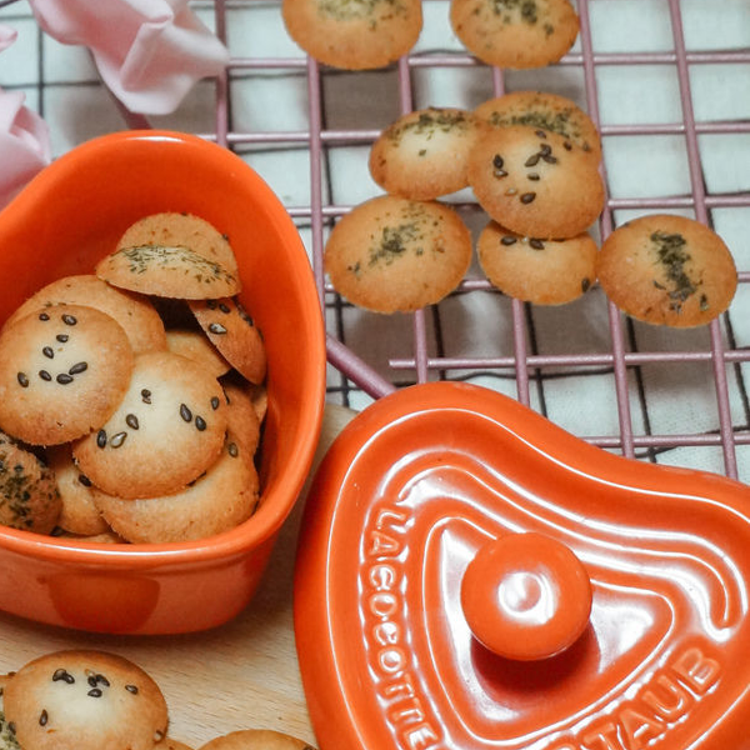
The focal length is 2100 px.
Q1. Next, the distance between point 341,579 and the cookie on cooling rack at 396,253. Report lengths in meters.
A1. 0.074

Q2. So how far away from us is point 596,690 in this picture, in meters?
A2. 0.433

Q3. How far apart, point to point, are point 80,31 and point 51,480, in meters?
A3. 0.114

Q4. is the cookie on cooling rack at 396,253 closer than 1 m to the camera
True or false?
A4. true

Q5. What is the distance between the camera and point 80,31, in meters?
A5. 0.480

Q6. Depth of point 51,480 from the viewer, in meters?
A6. 0.426

